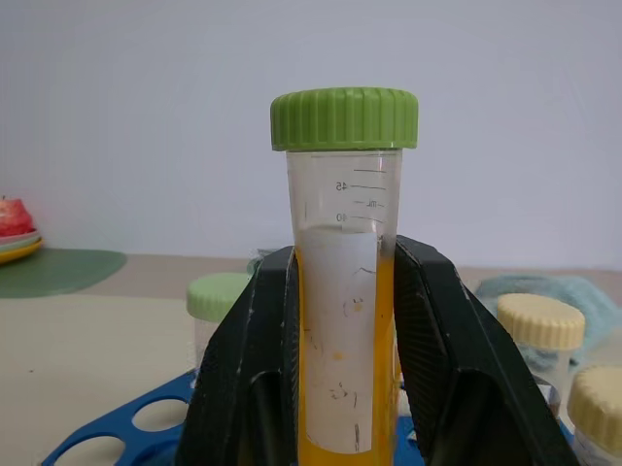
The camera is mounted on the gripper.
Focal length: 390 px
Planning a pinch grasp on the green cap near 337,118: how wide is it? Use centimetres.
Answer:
1.2
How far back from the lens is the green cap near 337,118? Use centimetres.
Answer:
7.4
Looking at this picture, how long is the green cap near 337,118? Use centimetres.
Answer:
3.1
